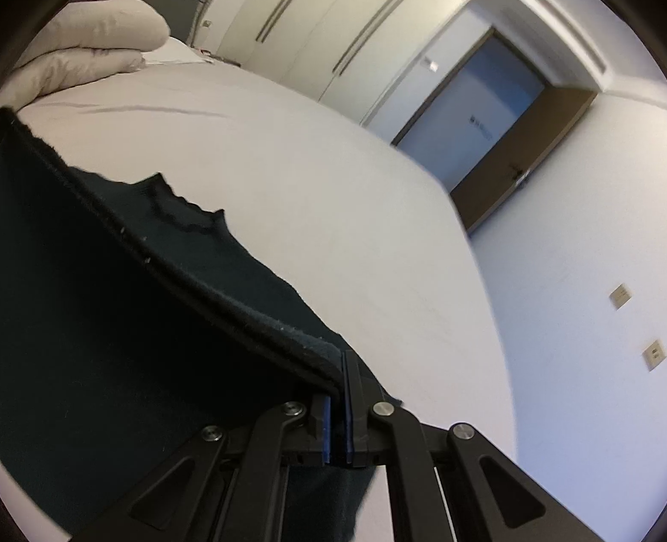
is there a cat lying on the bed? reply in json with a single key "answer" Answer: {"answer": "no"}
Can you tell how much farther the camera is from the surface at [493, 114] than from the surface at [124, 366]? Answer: 221.0 cm
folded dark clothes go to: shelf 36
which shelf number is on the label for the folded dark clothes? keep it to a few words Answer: shelf 36
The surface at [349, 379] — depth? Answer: 9.1 cm
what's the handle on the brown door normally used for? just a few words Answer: opening and closing the door
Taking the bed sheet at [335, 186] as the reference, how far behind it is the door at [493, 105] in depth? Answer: 176.9 cm
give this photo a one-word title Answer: bedroom
